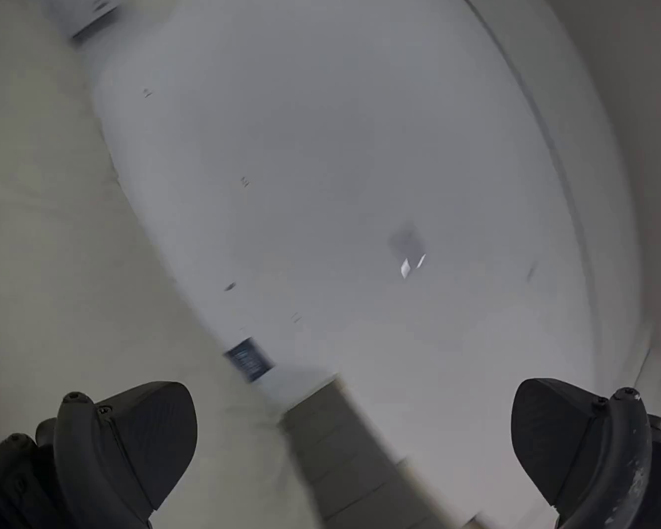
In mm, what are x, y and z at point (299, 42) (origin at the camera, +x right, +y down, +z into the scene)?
(-192, -1135, 1152)

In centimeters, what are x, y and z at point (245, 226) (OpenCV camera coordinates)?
(-36.0, -15.6, 115.3)

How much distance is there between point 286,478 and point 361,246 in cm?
100.2

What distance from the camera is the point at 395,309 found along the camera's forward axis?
137.6cm

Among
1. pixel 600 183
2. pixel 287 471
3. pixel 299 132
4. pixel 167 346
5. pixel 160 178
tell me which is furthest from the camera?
pixel 600 183

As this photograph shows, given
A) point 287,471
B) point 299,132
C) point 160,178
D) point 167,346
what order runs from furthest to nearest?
point 299,132 → point 160,178 → point 287,471 → point 167,346

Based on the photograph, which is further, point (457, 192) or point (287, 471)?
point (457, 192)

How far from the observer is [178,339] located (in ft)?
2.563

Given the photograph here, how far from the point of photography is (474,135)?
1487 mm

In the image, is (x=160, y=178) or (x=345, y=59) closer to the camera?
(x=160, y=178)

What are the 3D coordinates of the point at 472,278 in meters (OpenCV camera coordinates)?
(0.831, 0.090, 1.517)

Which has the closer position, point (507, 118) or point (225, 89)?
point (225, 89)

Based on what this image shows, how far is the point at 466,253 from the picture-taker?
1498 millimetres

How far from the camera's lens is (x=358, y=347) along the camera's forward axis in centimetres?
132.5

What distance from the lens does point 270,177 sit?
1.172 meters

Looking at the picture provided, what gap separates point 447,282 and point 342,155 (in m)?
0.879

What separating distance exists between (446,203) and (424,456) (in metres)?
1.595

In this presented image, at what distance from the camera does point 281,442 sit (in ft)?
3.120

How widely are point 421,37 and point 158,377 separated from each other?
2.119 metres

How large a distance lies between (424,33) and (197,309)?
2069 mm

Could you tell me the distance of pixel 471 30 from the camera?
146.9 cm

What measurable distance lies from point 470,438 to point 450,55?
2675mm

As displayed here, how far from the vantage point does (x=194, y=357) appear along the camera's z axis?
0.829 m
